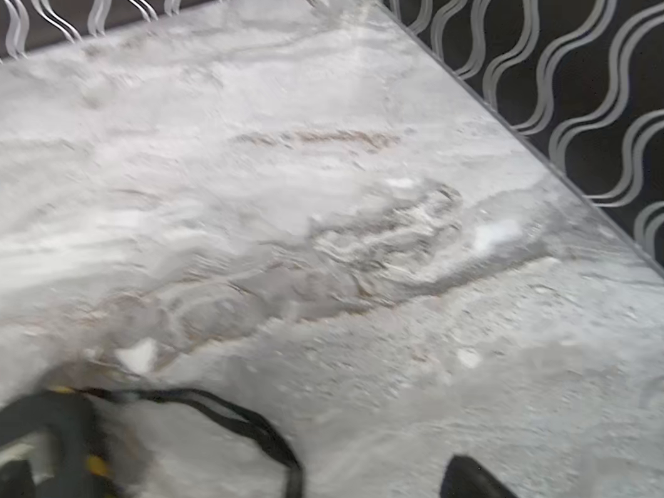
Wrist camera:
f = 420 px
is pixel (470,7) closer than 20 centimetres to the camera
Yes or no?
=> No
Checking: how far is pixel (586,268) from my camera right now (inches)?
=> 11.2 inches
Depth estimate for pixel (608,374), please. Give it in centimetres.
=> 25.2 centimetres
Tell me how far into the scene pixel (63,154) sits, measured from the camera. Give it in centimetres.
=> 28.3 centimetres
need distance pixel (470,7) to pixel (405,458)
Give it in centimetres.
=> 37.0 centimetres
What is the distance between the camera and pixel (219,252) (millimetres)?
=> 257 millimetres
